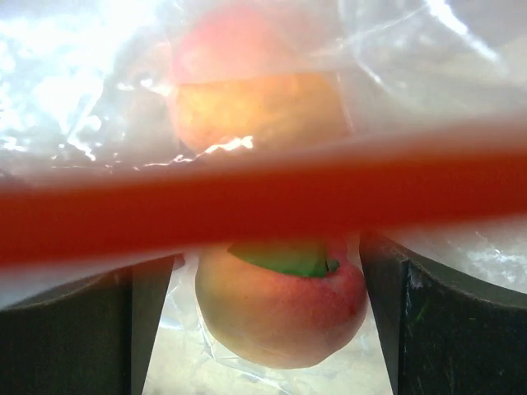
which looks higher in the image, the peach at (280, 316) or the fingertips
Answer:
The fingertips are higher in the image.
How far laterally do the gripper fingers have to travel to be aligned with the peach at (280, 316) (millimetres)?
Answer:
My estimate is 5 mm right.
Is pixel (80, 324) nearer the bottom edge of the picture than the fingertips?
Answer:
Yes.
